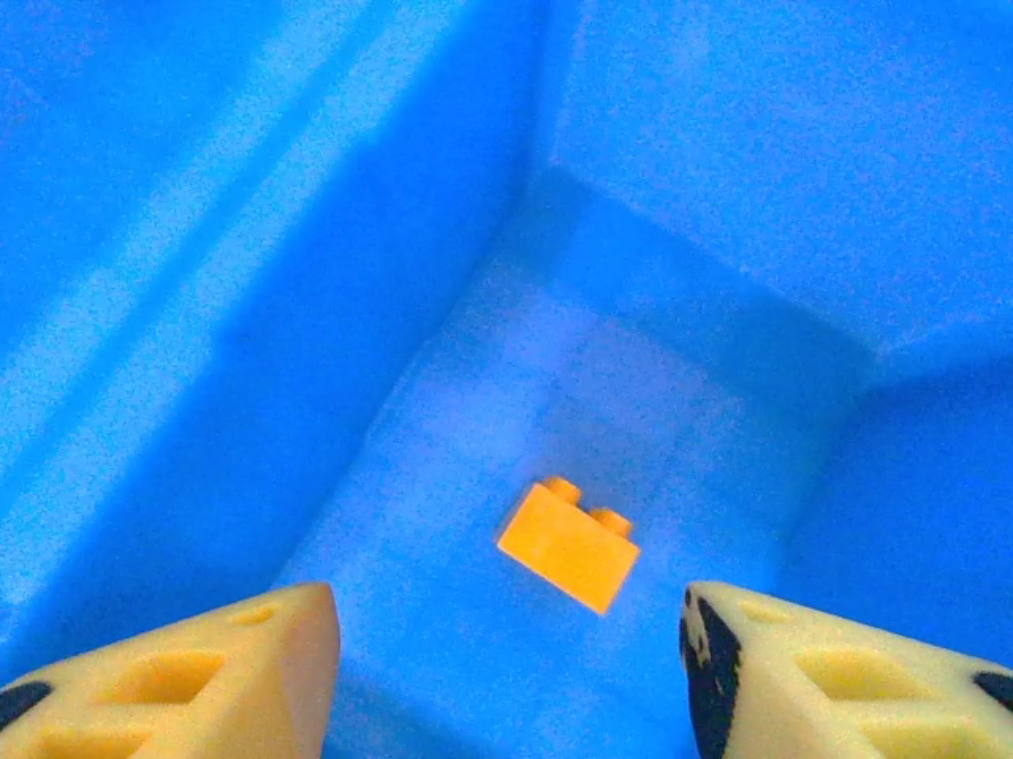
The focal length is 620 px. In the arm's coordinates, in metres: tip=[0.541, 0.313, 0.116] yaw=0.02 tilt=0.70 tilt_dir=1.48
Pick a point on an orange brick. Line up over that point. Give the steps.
Orange brick: pixel (567, 546)
Spot straight below the gripper: (479, 573)
Gap right in the picture ~ 0.021 m
Gap up in the picture ~ 0.009 m
Picture right, in the arm's axes = (cos(yaw), sin(yaw)) = (cos(0.02), sin(0.02)) = (1.000, 0.020)
Picture up, in the arm's axes = (-sin(yaw), cos(yaw)) = (-0.020, 1.000)
Move = gap right * picture right + gap up * picture up = 0.021 * (1.000, 0.020) + 0.009 * (-0.020, 1.000) = (0.021, 0.009) m
Target = tip + move = (0.541, 0.313) + (0.021, 0.009) = (0.562, 0.322) m
Length of the move = sqrt(0.021**2 + 0.009**2) = 0.023 m
Lined up already (within 0.02 m)? 0.023 >= 0.02, so no
